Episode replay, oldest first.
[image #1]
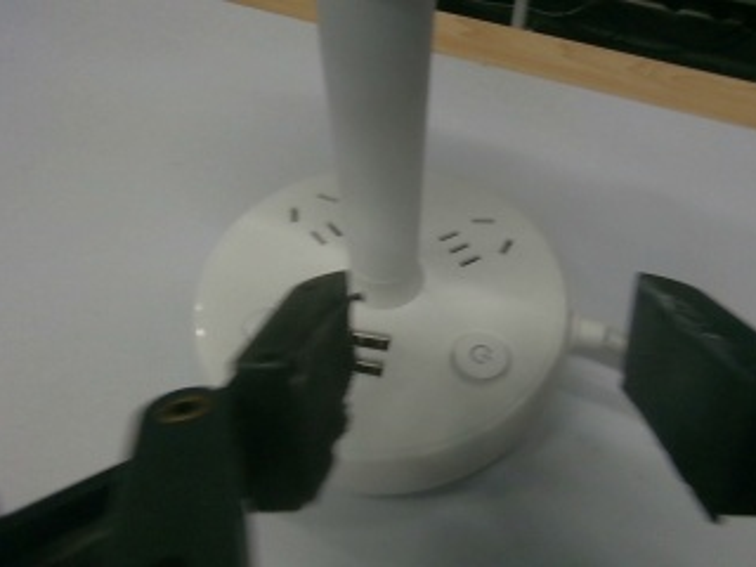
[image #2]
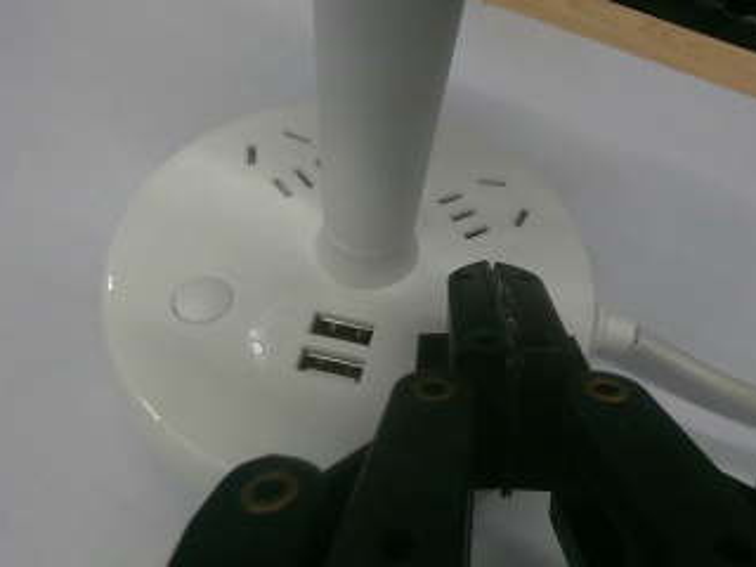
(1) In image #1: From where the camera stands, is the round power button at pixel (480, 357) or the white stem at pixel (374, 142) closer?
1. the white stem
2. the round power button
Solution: 1
